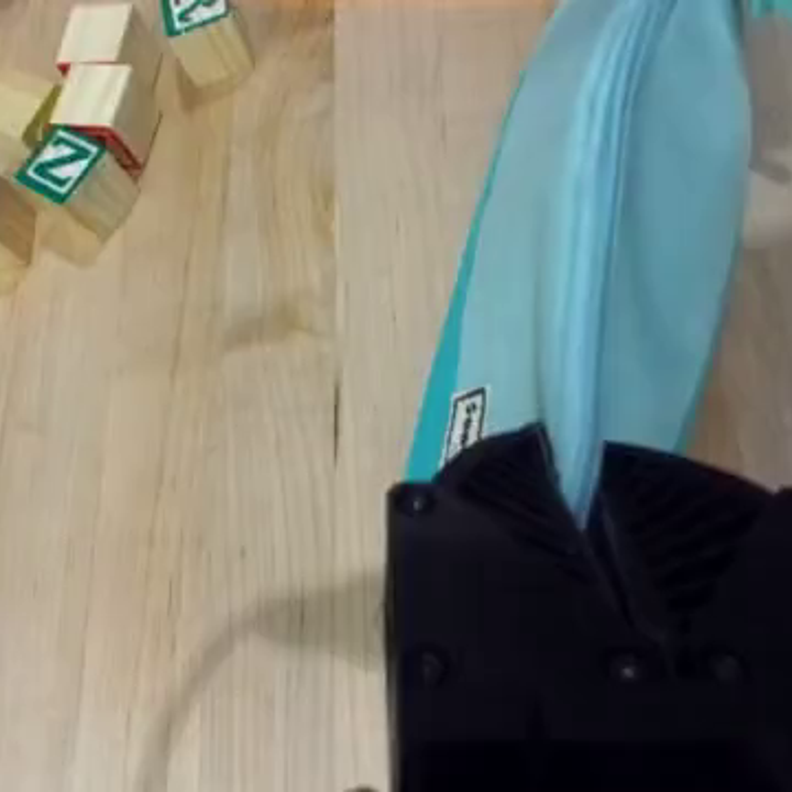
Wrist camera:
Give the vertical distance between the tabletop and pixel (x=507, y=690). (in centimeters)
Its height is 17.9 centimetres.
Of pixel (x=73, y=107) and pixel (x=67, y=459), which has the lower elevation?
It's pixel (x=67, y=459).
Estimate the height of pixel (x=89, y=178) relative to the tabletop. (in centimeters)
Its height is 2.8 centimetres.
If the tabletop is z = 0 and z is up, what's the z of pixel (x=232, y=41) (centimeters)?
It's 1.9 centimetres up.
